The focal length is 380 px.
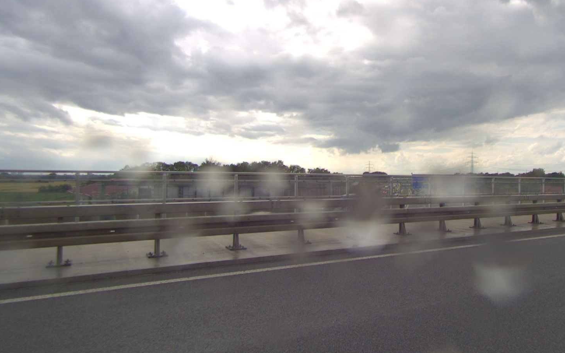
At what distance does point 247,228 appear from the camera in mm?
6710

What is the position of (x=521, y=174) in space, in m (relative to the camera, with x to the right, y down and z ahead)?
(10.32, -0.07, 15.81)

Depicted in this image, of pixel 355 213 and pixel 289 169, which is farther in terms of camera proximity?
pixel 289 169

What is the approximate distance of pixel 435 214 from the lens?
877cm

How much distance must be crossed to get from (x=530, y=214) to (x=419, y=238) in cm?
559

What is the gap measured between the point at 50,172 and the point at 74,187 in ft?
1.78

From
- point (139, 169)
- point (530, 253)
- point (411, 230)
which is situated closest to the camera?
point (530, 253)

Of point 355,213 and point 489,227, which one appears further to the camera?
point 489,227

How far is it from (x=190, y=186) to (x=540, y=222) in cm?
3742

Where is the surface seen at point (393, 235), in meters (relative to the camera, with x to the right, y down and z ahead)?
(2.43, 1.23, 8.16)

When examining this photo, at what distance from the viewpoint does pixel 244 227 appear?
265 inches

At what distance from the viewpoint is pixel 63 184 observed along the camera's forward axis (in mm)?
8594

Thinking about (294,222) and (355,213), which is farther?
(355,213)

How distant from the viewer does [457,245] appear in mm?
7550

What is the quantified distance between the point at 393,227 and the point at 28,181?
8.00 metres

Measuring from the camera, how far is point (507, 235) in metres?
8.74

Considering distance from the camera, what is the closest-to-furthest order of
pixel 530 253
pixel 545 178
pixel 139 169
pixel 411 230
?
pixel 530 253 → pixel 411 230 → pixel 139 169 → pixel 545 178

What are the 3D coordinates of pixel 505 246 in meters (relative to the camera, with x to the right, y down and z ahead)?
(4.47, 1.36, 7.39)

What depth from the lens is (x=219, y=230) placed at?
21.4 feet

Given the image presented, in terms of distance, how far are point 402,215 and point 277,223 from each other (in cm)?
302

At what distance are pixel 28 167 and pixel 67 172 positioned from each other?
71 centimetres

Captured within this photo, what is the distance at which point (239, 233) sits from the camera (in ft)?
26.9

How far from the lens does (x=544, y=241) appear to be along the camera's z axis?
7.96m
